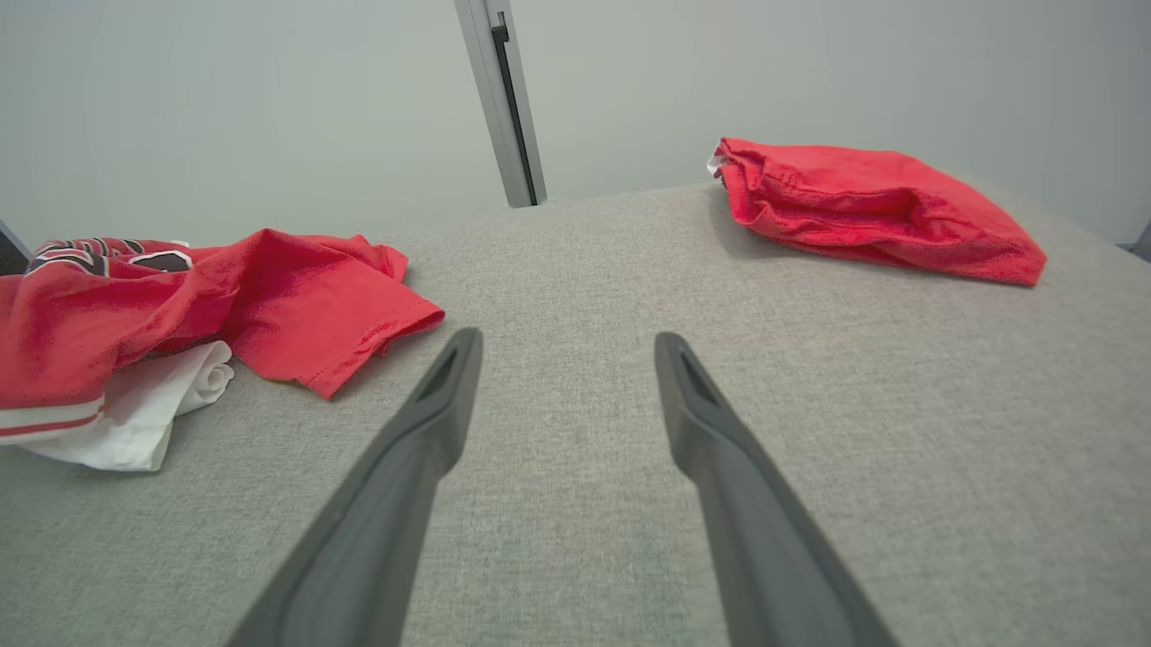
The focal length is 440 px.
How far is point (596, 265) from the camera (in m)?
0.28
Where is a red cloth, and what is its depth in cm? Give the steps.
Location: (863, 206)
Edge pixels: (722, 183), (1022, 229)
Apparent span = sqrt((1022 - 722)^2 + (229 - 183)^2) = 304 px
True span: about 15.7 cm
Depth = focal length * true span / apparent span = 440 * 15.7 / 304 = 22.7 cm
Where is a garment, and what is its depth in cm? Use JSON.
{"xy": [270, 296], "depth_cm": 26.5}
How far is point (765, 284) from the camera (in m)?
0.24
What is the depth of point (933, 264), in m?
0.22
